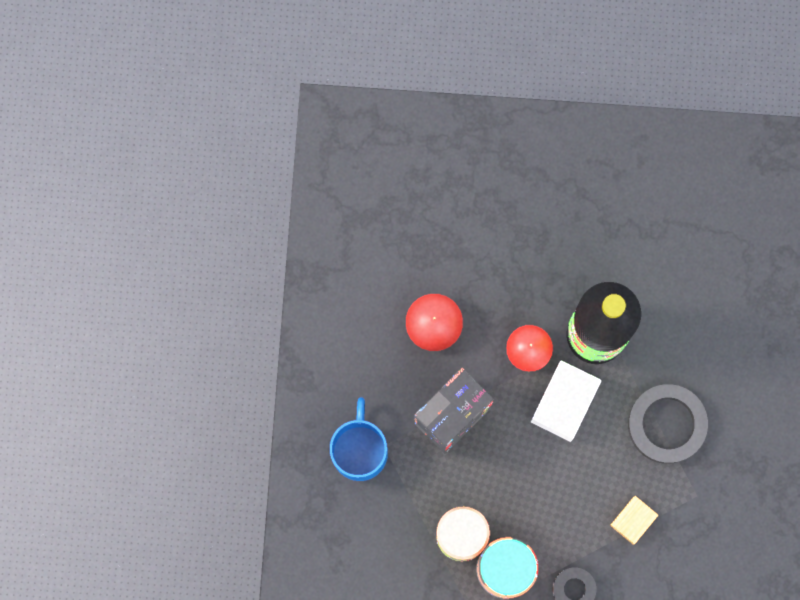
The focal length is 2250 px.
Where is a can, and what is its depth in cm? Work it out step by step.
Location: (462, 533)
Edges: (463, 507), (463, 560)
Span in pixels = 560 - 507 = 53 px
Real span ≈ 7.4 cm
Distance from the camera = focal length * real span / span in pixels = 2250 * 7.4 / 53 = 314.2 cm
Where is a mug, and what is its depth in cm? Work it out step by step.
Location: (359, 448)
Edges: (331, 456), (379, 430)
Span in pixels = sqrt((379 - 331)^2 + (456 - 430)^2) = 55 px
Real span ≈ 8.1 cm
Distance from the camera = focal length * real span / span in pixels = 2250 * 8.1 / 55 = 331.4 cm
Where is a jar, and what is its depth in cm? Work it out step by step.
Location: (507, 568)
Edges: (477, 568), (537, 568)
Span in pixels = 537 - 477 = 60 px
Real span ≈ 8.4 cm
Distance from the camera = focal length * real span / span in pixels = 2250 * 8.4 / 60 = 315.0 cm
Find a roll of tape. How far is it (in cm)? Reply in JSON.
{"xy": [577, 575], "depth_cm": 324.7}
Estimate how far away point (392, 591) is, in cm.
326.5
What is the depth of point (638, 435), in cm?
326.9
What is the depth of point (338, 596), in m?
3.265
